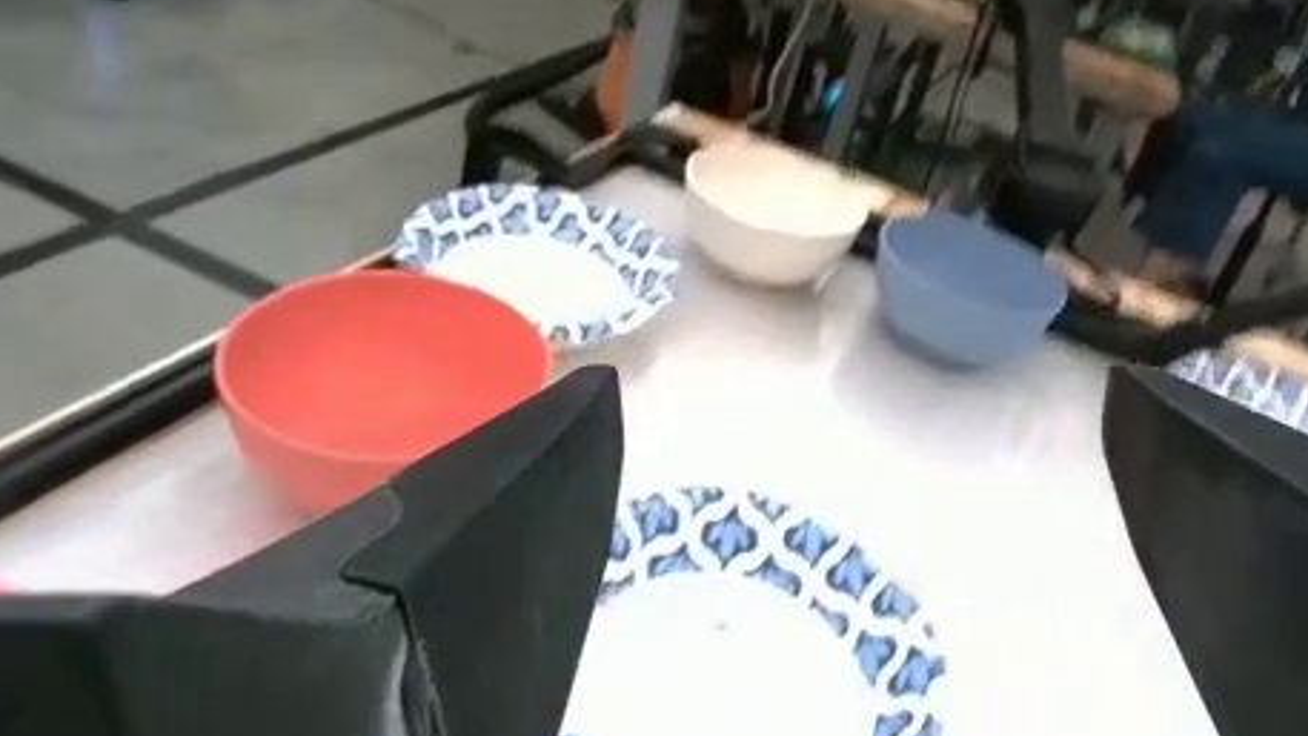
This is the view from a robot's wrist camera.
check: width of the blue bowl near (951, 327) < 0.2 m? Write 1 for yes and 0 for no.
1
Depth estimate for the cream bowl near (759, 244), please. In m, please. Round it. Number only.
0.73
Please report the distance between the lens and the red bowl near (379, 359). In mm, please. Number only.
501
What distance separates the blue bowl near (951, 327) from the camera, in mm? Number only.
692
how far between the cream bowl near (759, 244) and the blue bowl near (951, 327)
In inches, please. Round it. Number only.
6
